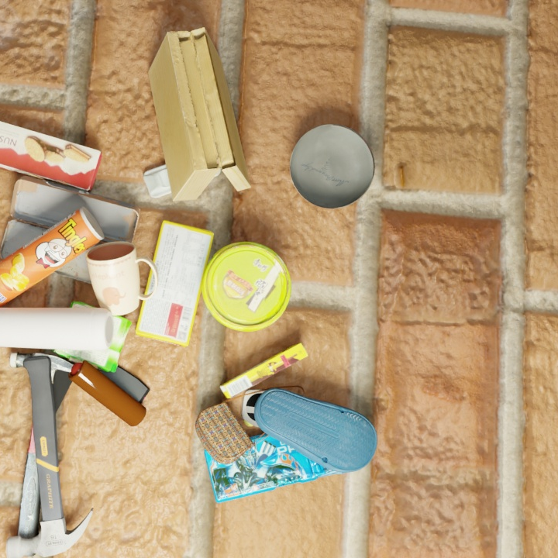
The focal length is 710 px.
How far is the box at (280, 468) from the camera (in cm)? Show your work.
Edge pixels: (216, 501), (339, 472)
True size: about 21.2 cm
Size in the image = sqrt((339 - 216)^2 + (501 - 472)^2) = 126 px
Depth = focal length * true size / size in the image = 710 * 21.2 / 126 = 119.5 cm
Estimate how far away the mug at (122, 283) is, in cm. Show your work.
Edge pixels: (122, 241), (122, 315)
True size: about 12.0 cm
Size in the image = 315 - 241 = 74 px
Depth = focal length * true size / size in the image = 710 * 12.0 / 74 = 115.1 cm
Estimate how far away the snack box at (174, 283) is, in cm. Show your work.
Edge pixels: (189, 226), (161, 341)
True size: about 20.2 cm
Size in the image = sqrt((189 - 161)^2 + (341 - 226)^2) = 118 px
Depth = focal length * true size / size in the image = 710 * 20.2 / 118 = 121.5 cm
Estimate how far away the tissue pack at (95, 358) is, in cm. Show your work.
Edge pixels: (71, 305), (130, 327)
True size: about 10.6 cm
Size in the image = sqrt((130 - 71)^2 + (327 - 305)^2) = 63 px
Depth = focal length * true size / size in the image = 710 * 10.6 / 63 = 119.5 cm
